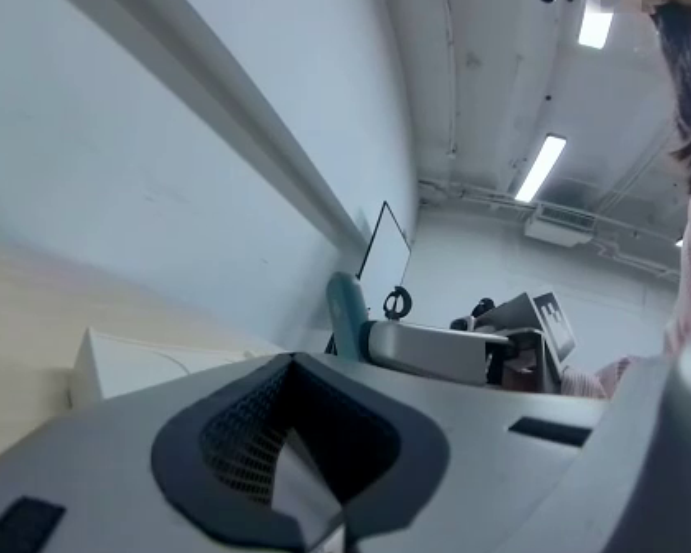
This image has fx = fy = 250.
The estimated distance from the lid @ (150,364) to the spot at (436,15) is 252.9 cm.
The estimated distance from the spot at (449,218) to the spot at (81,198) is 450.1 cm.
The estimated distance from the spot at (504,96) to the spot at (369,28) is 169.3 cm.
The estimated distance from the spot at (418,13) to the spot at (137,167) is 226.2 cm.
